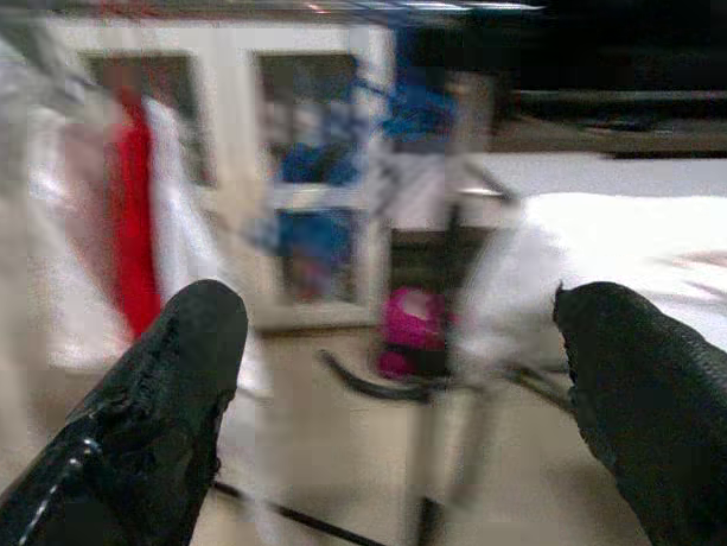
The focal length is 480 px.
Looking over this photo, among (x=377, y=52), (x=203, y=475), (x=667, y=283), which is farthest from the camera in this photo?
(x=377, y=52)

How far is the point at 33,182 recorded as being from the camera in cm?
46.8

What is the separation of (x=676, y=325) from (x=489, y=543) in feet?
3.437

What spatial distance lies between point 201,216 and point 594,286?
38.5 cm

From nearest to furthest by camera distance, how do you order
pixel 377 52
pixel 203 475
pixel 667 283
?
1. pixel 203 475
2. pixel 667 283
3. pixel 377 52

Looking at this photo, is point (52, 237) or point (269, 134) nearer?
point (52, 237)

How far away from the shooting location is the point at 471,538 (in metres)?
0.967

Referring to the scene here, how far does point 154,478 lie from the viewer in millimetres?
64

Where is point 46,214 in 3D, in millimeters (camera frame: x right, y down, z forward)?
(-308, -57, 469)

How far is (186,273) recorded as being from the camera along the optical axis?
0.423 meters

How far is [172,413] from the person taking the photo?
2.65 inches

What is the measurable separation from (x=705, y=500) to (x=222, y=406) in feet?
0.235

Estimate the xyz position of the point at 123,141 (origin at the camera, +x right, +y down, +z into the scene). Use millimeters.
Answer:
(-233, -128, 468)

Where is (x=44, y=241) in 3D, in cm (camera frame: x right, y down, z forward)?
(-31.6, -3.1, 47.7)

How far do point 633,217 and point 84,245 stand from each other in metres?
0.546

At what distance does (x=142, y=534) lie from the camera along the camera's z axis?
62 mm

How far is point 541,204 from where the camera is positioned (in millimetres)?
512

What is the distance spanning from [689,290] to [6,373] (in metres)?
0.678

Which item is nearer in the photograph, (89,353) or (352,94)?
(89,353)

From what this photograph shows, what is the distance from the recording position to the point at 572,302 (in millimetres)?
98

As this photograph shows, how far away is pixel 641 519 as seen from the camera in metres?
0.075
